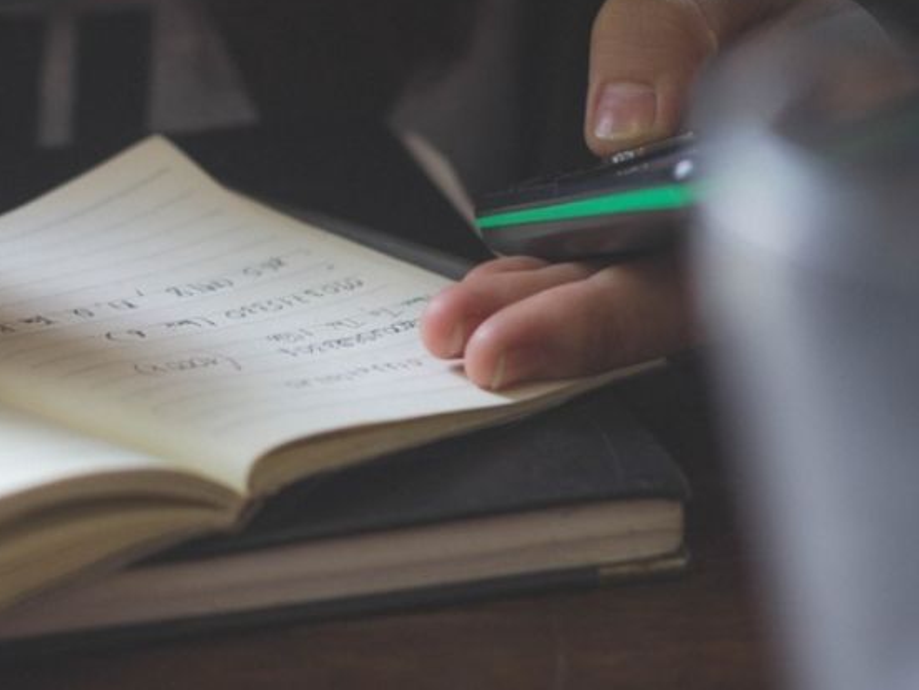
Depth reading at the smartphone?

53.2 cm

